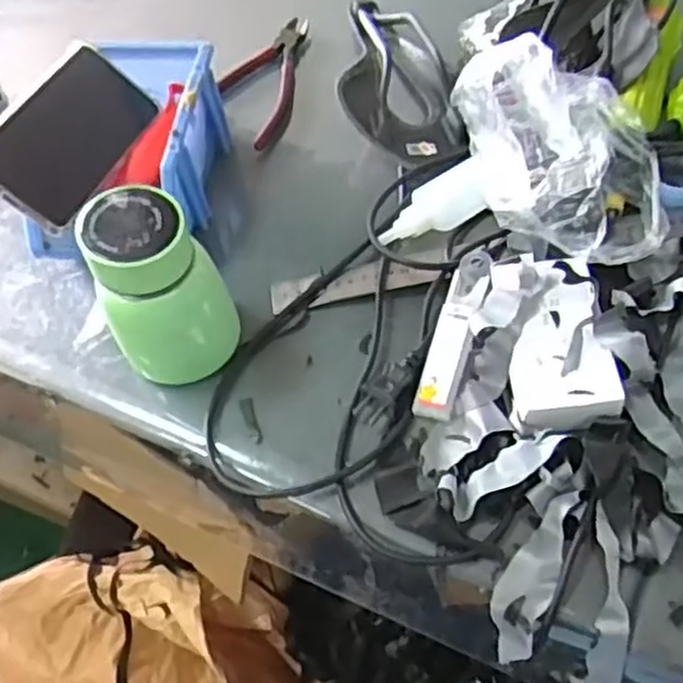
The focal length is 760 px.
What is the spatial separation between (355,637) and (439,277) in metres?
0.641

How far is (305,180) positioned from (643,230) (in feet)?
1.041

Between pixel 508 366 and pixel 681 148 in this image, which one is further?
pixel 681 148

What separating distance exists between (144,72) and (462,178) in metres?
0.276

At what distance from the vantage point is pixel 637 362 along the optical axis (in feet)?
1.587

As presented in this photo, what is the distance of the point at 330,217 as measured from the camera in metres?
0.714

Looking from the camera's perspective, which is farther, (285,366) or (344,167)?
(344,167)

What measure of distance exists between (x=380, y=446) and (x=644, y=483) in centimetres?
16.5

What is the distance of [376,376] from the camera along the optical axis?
0.514 m

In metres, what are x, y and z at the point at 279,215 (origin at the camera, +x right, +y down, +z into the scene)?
(-0.056, -0.114, 0.731)

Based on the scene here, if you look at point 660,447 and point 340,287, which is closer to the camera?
point 660,447

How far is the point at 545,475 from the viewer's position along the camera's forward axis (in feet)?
1.482

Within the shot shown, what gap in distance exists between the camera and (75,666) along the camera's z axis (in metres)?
1.067

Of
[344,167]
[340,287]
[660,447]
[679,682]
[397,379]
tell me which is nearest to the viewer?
[679,682]

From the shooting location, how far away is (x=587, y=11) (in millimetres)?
677

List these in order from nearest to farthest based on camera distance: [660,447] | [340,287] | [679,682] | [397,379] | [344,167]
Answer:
[679,682] → [660,447] → [397,379] → [340,287] → [344,167]

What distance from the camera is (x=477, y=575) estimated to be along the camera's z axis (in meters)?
0.443

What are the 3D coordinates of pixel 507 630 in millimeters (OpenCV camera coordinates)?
(96, 167, 419)

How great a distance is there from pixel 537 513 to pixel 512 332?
0.399 feet

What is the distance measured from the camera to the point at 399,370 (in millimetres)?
514

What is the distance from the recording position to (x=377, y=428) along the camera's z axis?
501 mm

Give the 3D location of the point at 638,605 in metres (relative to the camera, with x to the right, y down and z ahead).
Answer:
(0.175, 0.154, 0.423)

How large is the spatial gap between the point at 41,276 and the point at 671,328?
470 millimetres
